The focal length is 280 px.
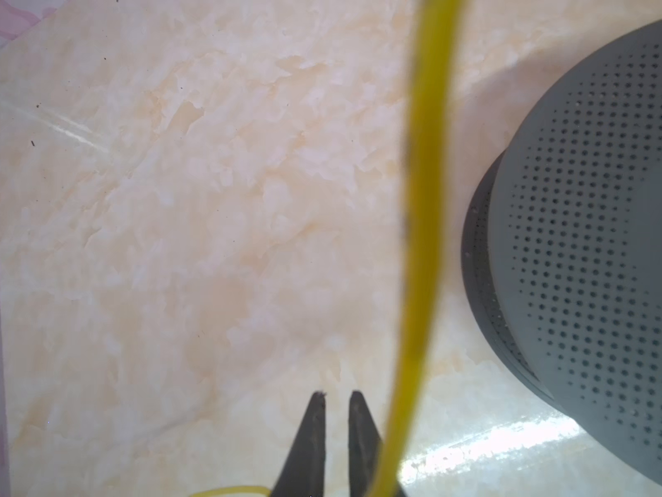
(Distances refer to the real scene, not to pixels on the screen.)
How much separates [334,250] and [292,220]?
43mm

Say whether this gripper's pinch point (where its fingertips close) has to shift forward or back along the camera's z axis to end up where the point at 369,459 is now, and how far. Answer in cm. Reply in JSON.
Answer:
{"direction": "back", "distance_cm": 3.0}

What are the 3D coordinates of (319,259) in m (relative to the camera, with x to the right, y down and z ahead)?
(-0.010, 0.008, 0.222)

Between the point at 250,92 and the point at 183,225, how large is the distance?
130 millimetres

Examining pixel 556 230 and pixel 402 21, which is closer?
pixel 556 230

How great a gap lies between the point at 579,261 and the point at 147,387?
1.034 feet

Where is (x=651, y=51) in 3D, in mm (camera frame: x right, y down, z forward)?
(146, -84, 125)

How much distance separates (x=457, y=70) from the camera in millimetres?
215

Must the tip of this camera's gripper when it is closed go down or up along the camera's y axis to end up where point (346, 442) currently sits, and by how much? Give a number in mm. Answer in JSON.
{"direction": "down", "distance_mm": 78}

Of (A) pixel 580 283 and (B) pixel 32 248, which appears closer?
(A) pixel 580 283

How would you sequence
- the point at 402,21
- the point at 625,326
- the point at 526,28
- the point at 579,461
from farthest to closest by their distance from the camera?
the point at 402,21
the point at 526,28
the point at 579,461
the point at 625,326

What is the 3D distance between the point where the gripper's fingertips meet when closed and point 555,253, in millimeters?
116

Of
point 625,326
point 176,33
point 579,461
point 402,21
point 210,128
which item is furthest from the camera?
point 176,33

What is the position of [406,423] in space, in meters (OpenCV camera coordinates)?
(0.052, 0.112, 0.191)

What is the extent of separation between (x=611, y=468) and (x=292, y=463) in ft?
0.694

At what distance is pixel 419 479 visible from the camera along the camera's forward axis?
0.603 ft

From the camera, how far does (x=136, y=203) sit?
0.905ft

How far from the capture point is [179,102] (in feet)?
0.918

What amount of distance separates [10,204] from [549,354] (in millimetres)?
511

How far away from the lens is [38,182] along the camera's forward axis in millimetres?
315

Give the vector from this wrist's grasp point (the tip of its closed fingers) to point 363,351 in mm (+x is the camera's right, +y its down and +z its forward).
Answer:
(23, 20, 110)

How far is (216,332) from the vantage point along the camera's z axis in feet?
0.772

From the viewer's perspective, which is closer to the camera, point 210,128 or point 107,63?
point 210,128

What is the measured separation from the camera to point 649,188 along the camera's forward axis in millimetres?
119

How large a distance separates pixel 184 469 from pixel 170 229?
0.620 feet

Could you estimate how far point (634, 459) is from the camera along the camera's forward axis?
0.108 meters

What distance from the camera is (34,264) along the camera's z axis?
0.979 ft
